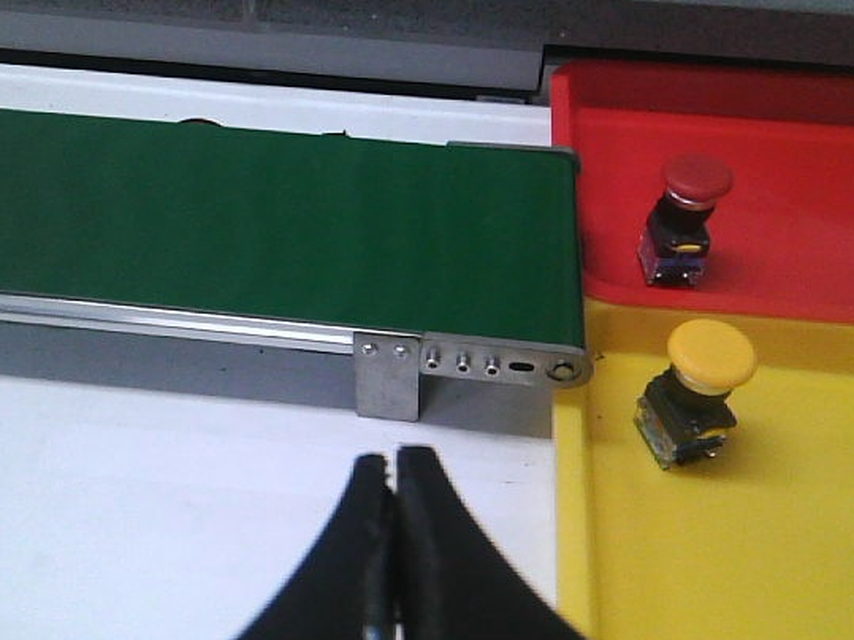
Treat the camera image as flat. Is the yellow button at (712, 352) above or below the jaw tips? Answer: The yellow button at (712, 352) appears above the jaw tips in the camera image.
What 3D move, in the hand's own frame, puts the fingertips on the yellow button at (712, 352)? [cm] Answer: The gripper should go 13.9 centimeters right, 7.4 centimeters down and 22.1 centimeters forward.
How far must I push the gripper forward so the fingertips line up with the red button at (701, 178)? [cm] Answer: The red button at (701, 178): 33.0 centimeters.
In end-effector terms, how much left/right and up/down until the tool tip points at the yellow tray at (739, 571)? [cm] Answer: Just 15.5 centimeters right and 17.1 centimeters down.
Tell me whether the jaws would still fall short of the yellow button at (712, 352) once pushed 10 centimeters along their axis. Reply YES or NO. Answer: YES
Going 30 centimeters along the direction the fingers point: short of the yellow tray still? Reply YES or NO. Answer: NO
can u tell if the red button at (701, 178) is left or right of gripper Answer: I'm going with right.
